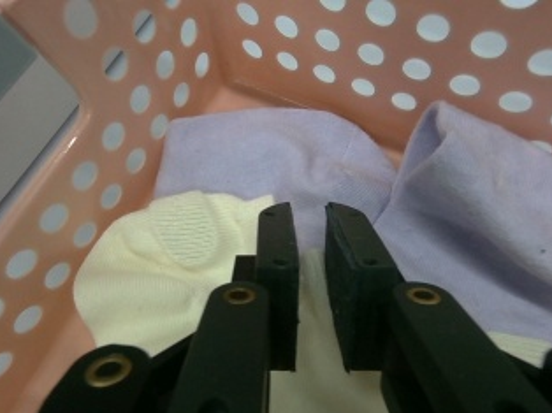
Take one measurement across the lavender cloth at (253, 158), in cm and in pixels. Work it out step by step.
Physical size: about 7.8 cm
Edge pixels: (172, 129), (383, 205)
Apparent size = sqrt((383 - 172)^2 + (205 - 129)^2) = 224 px
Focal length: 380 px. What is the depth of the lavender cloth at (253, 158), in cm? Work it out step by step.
Distance from the camera = focal length * physical size / apparent size = 380 * 7.8 / 224 = 13.2 cm
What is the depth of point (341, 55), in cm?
12.6
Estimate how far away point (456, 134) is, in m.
0.100
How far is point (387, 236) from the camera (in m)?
0.117
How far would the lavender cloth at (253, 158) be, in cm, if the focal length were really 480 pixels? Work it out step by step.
Distance from the camera = focal length * physical size / apparent size = 480 * 7.8 / 224 = 16.7 cm
